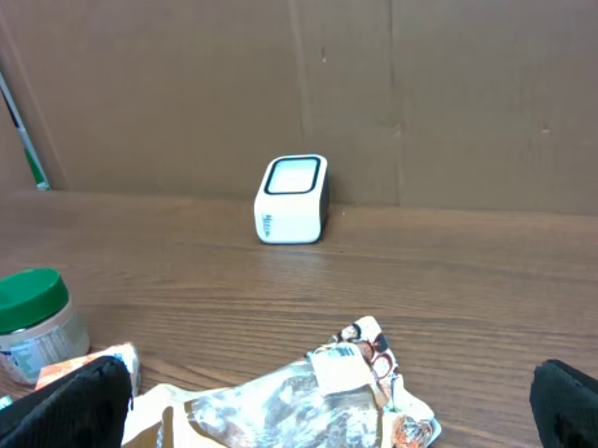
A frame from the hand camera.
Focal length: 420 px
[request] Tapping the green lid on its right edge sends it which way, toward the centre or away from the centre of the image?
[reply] Away from the centre
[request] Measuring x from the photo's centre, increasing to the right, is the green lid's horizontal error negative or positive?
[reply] Negative
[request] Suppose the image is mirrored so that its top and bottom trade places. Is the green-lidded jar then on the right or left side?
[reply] Left
